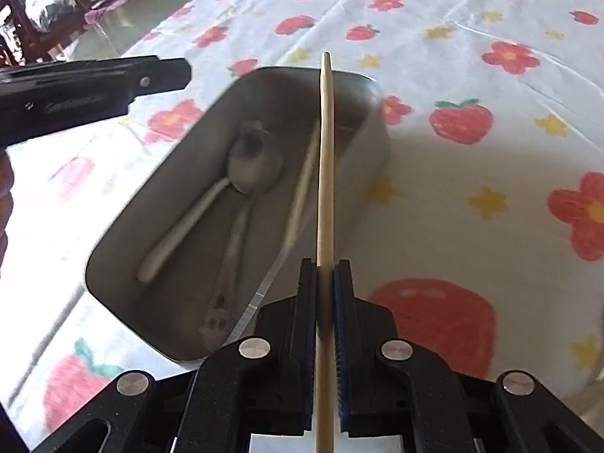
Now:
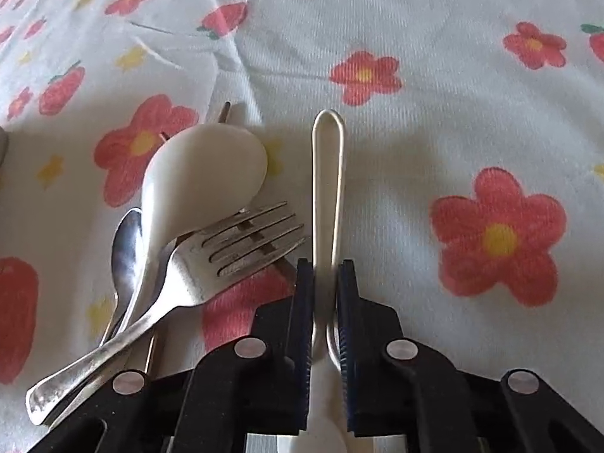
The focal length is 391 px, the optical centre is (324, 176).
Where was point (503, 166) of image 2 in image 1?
out of view
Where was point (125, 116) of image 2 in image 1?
[571, 180]
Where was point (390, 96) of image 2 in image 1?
out of view
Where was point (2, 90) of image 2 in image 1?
hidden
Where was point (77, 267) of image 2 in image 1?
[554, 306]
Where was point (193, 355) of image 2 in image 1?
out of view
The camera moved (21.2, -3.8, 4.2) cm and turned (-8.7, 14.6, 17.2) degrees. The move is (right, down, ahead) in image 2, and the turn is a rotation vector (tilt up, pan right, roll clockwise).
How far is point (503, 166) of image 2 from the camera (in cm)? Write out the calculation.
In image 1: out of view, so can't triangulate
Depth: about 15.0 cm
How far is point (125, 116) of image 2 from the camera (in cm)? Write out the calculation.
In image 1: (571, 180)
Lens distortion: too large to triangulate
Depth: about 21.0 cm
